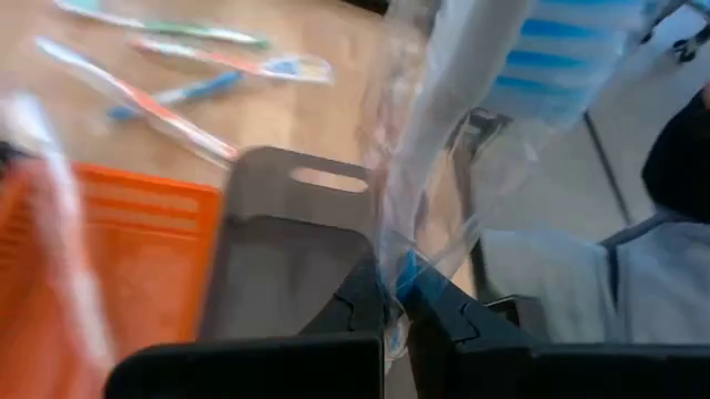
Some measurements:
Depth of the surface at <270, 135> from the viewer in centimetres? 33.8 centimetres
in the picture how much farther away the surface at <315, 136> is than the surface at <421, 350>
Use centimetres. 27.9 centimetres
Say which is more distant from the camera: the surface at <269, 21> or the surface at <468, 333>. The surface at <269, 21>
i need the depth for the surface at <36, 77>
Use centimetres. 28.5 centimetres
